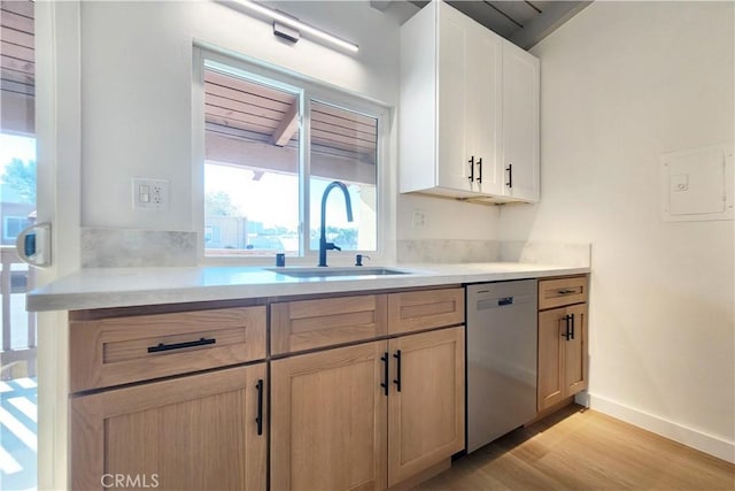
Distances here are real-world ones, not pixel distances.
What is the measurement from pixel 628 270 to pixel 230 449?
221 centimetres

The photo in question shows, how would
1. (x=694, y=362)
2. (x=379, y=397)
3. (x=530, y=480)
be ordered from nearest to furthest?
(x=379, y=397)
(x=530, y=480)
(x=694, y=362)

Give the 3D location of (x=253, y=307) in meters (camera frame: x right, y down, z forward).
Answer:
(-0.33, 0.18, 0.97)

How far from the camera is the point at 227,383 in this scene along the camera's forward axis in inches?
36.5

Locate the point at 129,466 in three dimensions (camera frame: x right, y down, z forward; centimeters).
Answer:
(-58, 54, 81)

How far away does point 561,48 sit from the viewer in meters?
2.28

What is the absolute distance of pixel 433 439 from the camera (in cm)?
136

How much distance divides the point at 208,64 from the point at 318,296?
1.28 m

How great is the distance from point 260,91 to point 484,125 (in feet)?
4.35

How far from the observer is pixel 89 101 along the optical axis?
1.27 meters

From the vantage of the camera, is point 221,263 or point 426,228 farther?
point 426,228

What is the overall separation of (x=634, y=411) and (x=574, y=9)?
2482mm

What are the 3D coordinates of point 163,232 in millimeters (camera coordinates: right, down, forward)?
(-853, -53, 1396)

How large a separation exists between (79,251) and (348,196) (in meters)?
1.11

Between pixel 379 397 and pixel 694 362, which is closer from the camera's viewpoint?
pixel 379 397

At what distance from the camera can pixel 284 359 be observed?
3.34 feet

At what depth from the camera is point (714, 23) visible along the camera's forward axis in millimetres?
1645

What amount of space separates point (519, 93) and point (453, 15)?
71 centimetres

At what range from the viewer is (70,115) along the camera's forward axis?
4.00 ft

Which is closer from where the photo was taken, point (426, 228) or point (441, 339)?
point (441, 339)

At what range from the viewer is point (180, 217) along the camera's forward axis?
4.74ft

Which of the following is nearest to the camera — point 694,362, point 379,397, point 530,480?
point 379,397

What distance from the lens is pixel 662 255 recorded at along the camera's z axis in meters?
1.82
